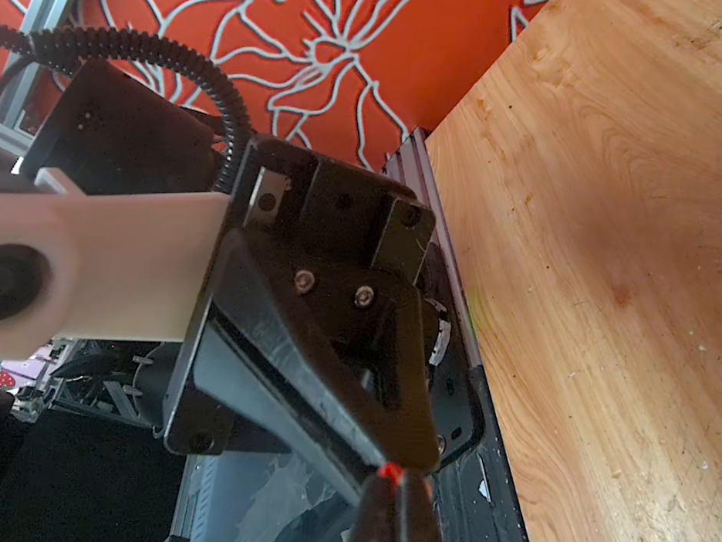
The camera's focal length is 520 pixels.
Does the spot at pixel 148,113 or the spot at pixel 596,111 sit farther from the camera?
spot at pixel 596,111
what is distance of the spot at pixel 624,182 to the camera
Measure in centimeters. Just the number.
35.6
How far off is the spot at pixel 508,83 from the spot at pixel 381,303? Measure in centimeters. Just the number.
44.5
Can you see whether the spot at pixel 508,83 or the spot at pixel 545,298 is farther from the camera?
spot at pixel 508,83
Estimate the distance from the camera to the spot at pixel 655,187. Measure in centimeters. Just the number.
33.3
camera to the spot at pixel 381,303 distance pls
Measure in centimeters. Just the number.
16.7
